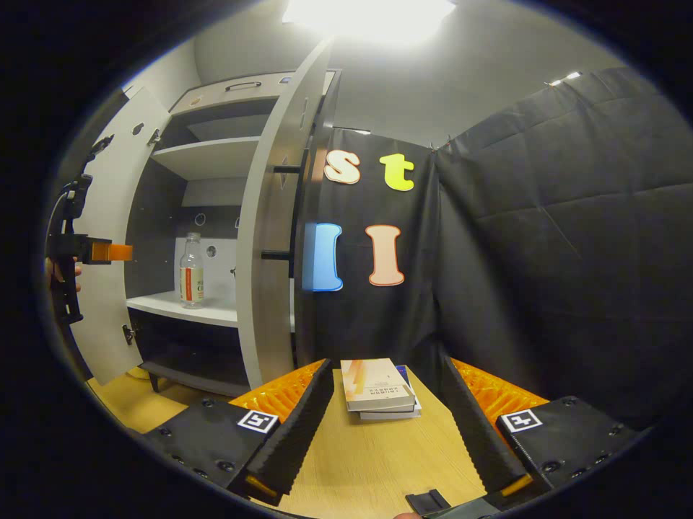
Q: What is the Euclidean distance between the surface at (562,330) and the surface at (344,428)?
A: 29.0 in
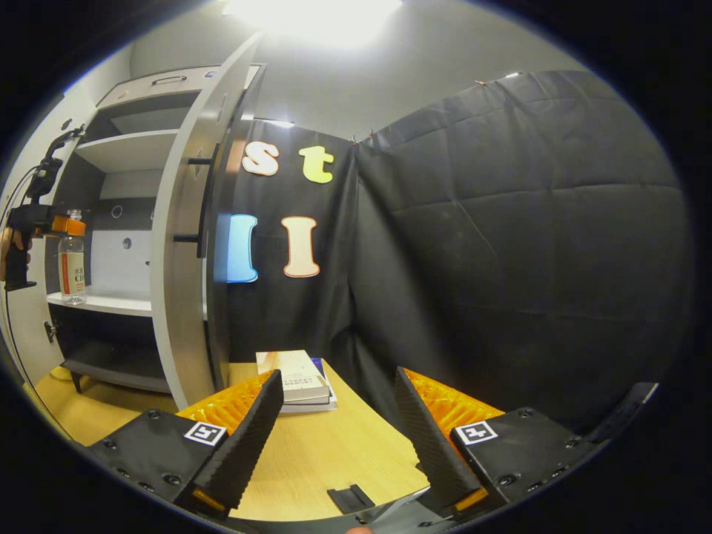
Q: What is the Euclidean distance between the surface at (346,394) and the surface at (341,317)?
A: 19.1 in
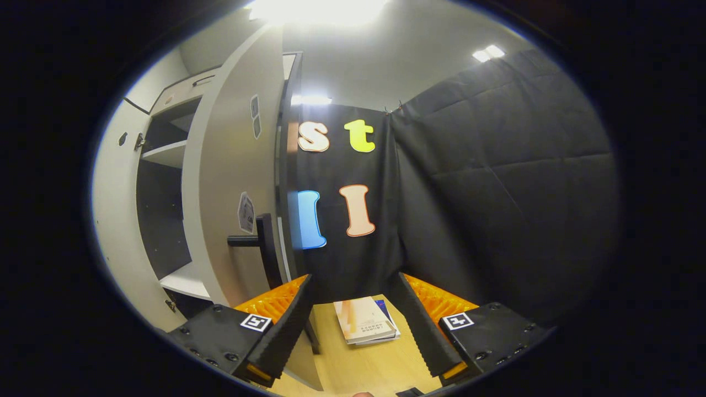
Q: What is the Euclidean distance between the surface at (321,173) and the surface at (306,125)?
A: 13.1 in
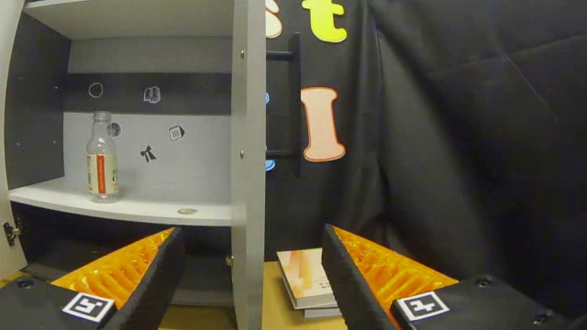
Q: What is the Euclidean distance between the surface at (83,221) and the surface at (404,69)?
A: 50.1 in
